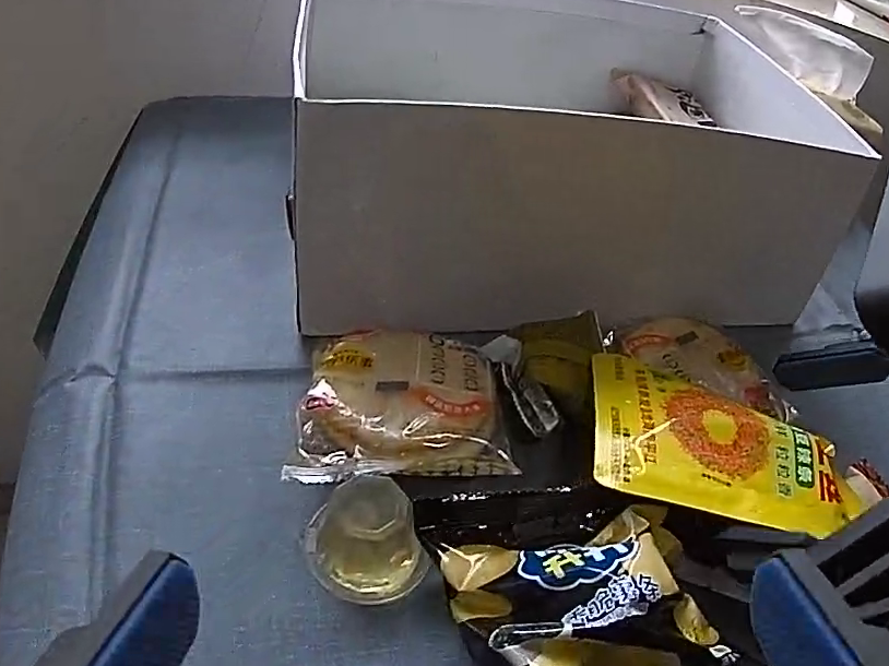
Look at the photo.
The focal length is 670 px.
If I put my fingers on the right side of the yellow pack at pixel (x=671, y=441), from the camera's view, are they between the yellow pack at pixel (x=671, y=441) and the snack pack at pixel (x=392, y=401)?
1. no
2. yes
1
Claim one: the white box at pixel (x=477, y=179) is bigger than the snack pack at pixel (x=392, y=401). Claim two: the snack pack at pixel (x=392, y=401) is bigger than the white box at pixel (x=477, y=179). Which claim is false, claim two or claim one?
1. claim two
2. claim one
1
If a sheet slid horizontally across the camera's lens and covered the yellow pack at pixel (x=671, y=441) before the snack pack at pixel (x=392, y=401), which side did it come in from, right or left?
1. left
2. right
2
Is it a mistake to think the white box at pixel (x=477, y=179) is smaller in real life than the snack pack at pixel (x=392, y=401)?
1. yes
2. no
1
